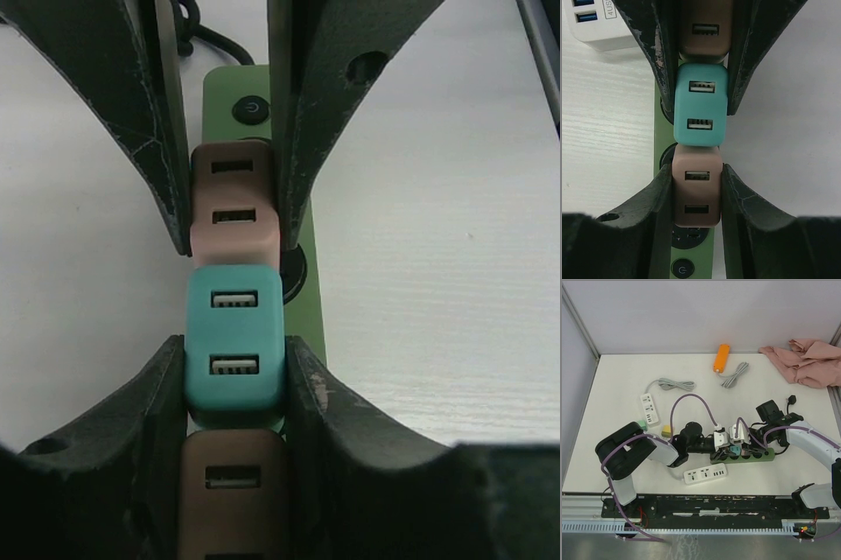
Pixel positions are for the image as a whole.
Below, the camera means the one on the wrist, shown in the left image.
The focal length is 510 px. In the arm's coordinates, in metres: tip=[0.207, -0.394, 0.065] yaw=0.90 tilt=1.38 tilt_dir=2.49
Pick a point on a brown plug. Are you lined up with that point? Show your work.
Brown plug: at (231, 490)
Where the gripper would land, going straight down: (237, 344)
Error right in the image: about 0.002 m
Error up in the image: about -0.043 m
Image right, in the arm's axes = (cos(yaw), sin(yaw)) = (cos(0.90), sin(0.90)) = (0.622, 0.783)
Image up, in the arm's axes = (-sin(yaw), cos(yaw)) = (-0.783, 0.622)
Move = error right * image right + error up * image up = 0.002 * (0.622, 0.783) + (-0.043) * (-0.783, 0.622) = (0.035, -0.025) m
Goal = tip + move = (0.207, -0.394) + (0.035, -0.025) = (0.242, -0.419) m
Length of the move = sqrt(0.035^2 + (-0.025)^2) = 0.043 m
Lined up (within 0.02 m)? 0.043 >= 0.02, so no
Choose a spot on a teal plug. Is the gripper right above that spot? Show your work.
Teal plug: at (234, 315)
Where the gripper would land, going straight down: (237, 344)
Error right in the image: about 0.002 m
Error up in the image: about -0.003 m
Image right, in the arm's axes = (cos(yaw), sin(yaw)) = (cos(0.90), sin(0.90)) = (0.622, 0.783)
Image up, in the arm's axes = (-sin(yaw), cos(yaw)) = (-0.783, 0.622)
Move = error right * image right + error up * image up = 0.002 * (0.622, 0.783) + (-0.003) * (-0.783, 0.622) = (0.004, 0.000) m
Goal = tip + move = (0.207, -0.394) + (0.004, 0.000) = (0.211, -0.394) m
Length of the move = sqrt(0.004^2 + 0.000^2) = 0.004 m
Lined up (within 0.02 m)? 0.004 < 0.02, so yes
